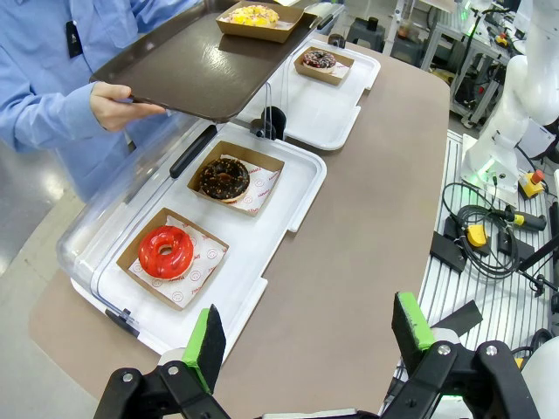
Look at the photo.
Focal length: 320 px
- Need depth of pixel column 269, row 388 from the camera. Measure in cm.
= 41.6
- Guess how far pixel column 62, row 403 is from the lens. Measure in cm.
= 101.0
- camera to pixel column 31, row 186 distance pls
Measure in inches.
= 62.4
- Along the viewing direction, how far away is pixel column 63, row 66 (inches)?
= 17.6
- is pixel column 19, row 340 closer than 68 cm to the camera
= no
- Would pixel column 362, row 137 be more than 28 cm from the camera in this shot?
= yes
